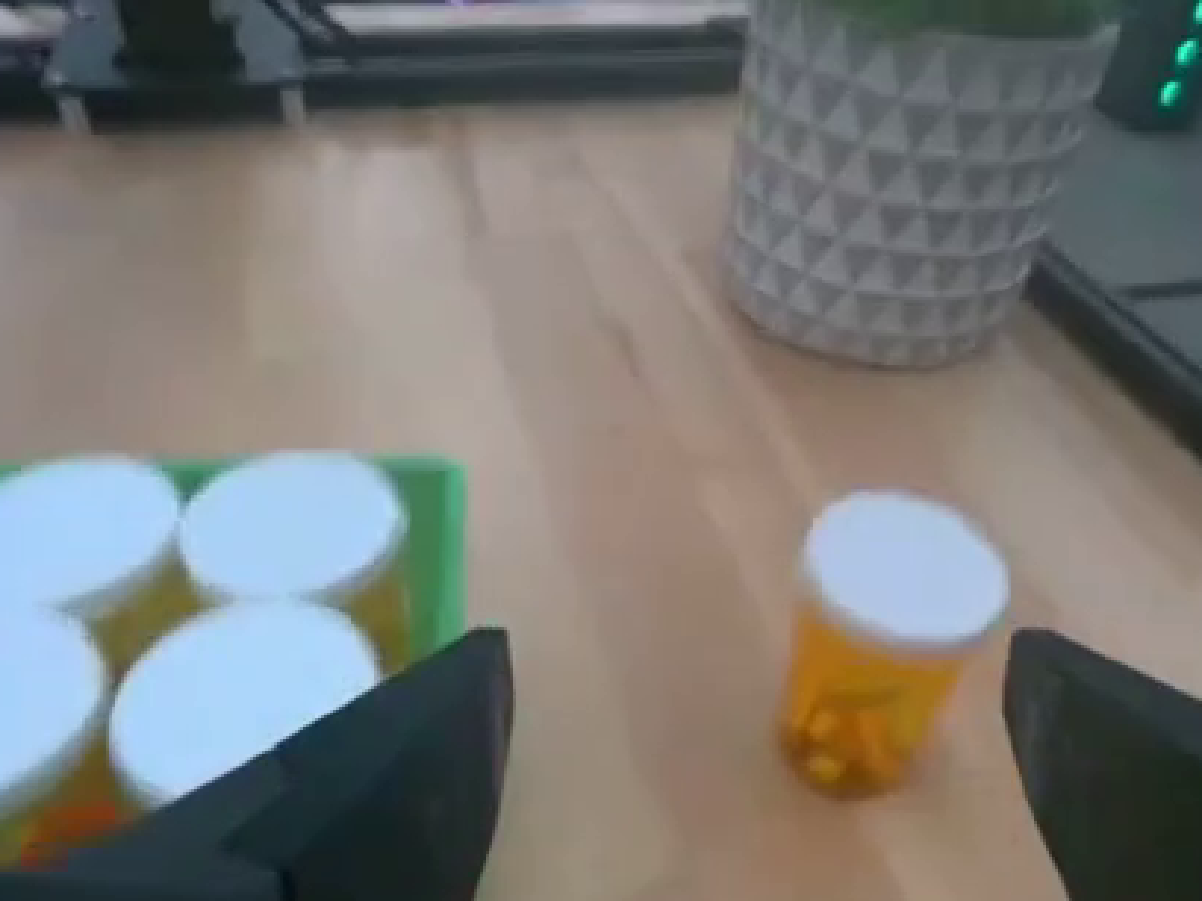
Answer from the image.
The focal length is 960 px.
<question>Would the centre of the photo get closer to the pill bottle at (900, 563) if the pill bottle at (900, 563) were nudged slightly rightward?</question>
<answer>no</answer>
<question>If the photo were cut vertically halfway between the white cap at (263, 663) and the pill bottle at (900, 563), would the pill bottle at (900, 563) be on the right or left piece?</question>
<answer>right</answer>
